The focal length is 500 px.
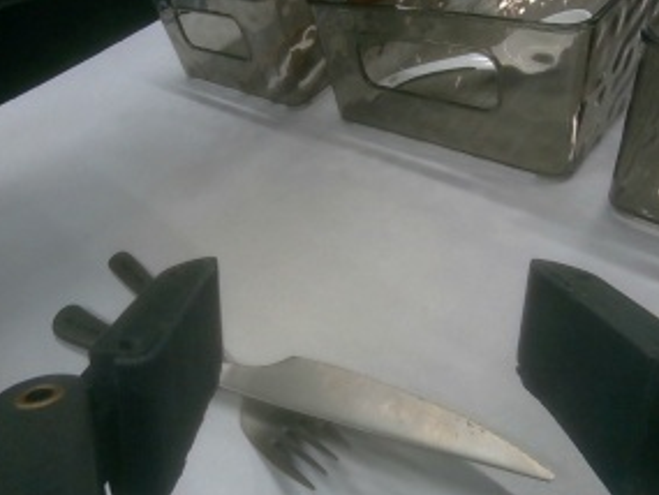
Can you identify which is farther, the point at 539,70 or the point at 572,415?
the point at 539,70

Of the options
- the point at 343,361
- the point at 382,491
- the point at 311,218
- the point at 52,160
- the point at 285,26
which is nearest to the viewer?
the point at 382,491

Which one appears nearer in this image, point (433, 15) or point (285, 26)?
point (433, 15)

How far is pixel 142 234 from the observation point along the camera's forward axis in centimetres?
29.2

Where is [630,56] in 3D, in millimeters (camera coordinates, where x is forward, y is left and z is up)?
(237, -141, 89)

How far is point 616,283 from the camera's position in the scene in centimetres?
19.8

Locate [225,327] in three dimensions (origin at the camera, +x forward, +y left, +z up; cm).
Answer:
(23.0, 4.8, -3.7)

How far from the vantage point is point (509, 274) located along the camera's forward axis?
0.21 metres

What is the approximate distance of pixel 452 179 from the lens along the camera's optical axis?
26.4 cm

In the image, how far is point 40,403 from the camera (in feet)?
0.21

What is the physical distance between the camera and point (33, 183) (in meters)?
0.36

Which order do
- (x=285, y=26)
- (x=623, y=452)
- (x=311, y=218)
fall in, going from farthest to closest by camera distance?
(x=285, y=26)
(x=311, y=218)
(x=623, y=452)

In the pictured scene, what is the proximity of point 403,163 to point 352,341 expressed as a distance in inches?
4.63

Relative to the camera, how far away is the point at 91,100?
443mm

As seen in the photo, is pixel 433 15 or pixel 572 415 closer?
pixel 572 415

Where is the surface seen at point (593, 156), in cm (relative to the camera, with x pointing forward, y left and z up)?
(25.0, -13.1, 4.5)

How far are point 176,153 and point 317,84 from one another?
0.356 ft

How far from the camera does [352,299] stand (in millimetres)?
223

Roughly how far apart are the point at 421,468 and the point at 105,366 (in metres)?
0.13

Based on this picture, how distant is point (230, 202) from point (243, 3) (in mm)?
123

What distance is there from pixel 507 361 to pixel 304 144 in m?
0.19

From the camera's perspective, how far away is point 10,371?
0.787 feet

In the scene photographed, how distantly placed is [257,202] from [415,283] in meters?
0.11
